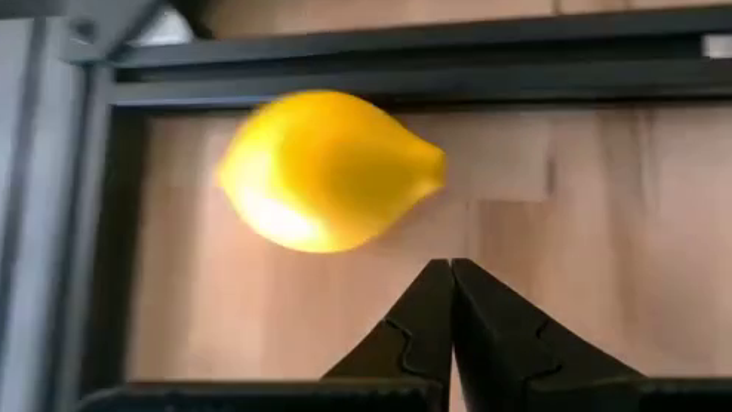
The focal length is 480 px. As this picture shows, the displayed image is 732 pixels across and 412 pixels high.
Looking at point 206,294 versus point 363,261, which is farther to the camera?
point 206,294

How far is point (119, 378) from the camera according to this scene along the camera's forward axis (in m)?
0.175

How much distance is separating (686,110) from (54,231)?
0.199 metres

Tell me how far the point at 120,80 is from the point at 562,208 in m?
0.148

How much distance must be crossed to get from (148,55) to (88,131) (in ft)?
0.110

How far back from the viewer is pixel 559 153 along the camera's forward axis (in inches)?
5.07

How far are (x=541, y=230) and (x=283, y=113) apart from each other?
7.6 centimetres

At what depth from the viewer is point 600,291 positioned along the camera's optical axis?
0.123m

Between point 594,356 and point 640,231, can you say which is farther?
point 640,231

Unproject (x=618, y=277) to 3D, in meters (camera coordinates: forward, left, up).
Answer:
(0.122, -0.067, -0.019)

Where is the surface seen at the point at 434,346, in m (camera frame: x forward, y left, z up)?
(0.065, -0.010, -0.019)

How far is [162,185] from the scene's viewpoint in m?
0.179

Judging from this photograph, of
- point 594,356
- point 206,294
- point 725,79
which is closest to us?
point 594,356

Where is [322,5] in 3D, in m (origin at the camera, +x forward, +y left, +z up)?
(0.160, 0.014, 0.067)

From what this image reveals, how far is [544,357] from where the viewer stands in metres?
0.061

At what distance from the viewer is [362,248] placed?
14.9 cm

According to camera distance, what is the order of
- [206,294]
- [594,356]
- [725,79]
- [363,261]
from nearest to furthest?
[594,356], [725,79], [363,261], [206,294]

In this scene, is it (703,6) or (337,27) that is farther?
(337,27)

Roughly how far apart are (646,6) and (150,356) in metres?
0.193

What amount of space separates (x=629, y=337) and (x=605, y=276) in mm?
17

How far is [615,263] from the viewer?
122 millimetres

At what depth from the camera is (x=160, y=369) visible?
0.173m

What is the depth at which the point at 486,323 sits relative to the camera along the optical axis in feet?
0.237
